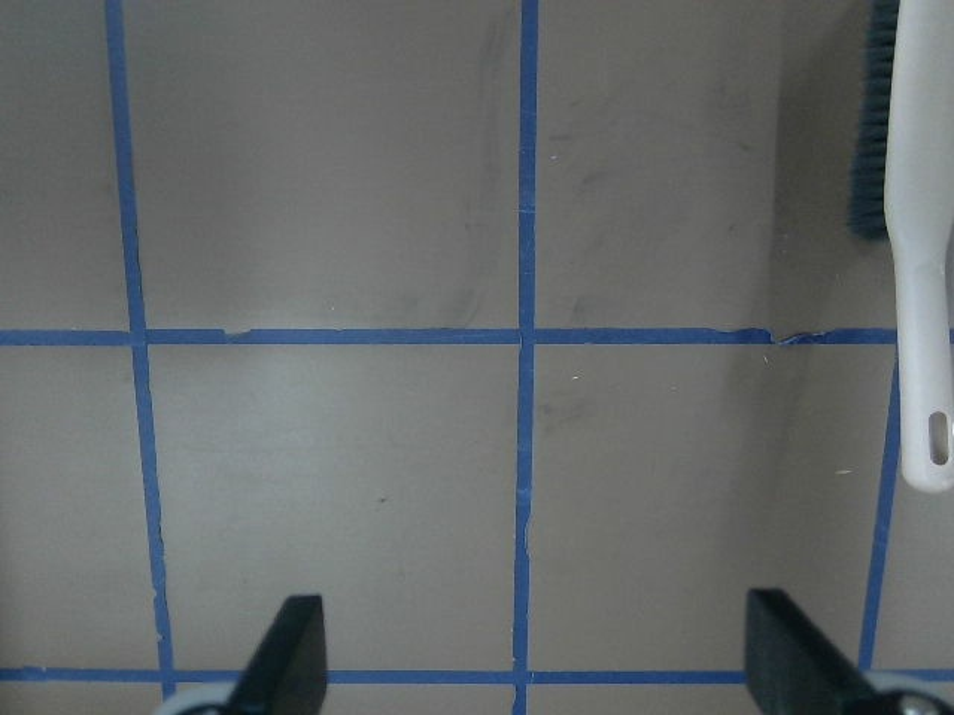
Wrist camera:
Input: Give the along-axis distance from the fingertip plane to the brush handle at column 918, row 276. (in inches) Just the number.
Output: 8.4
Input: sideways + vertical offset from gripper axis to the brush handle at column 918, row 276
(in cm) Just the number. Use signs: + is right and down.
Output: [22.2, -8.2]
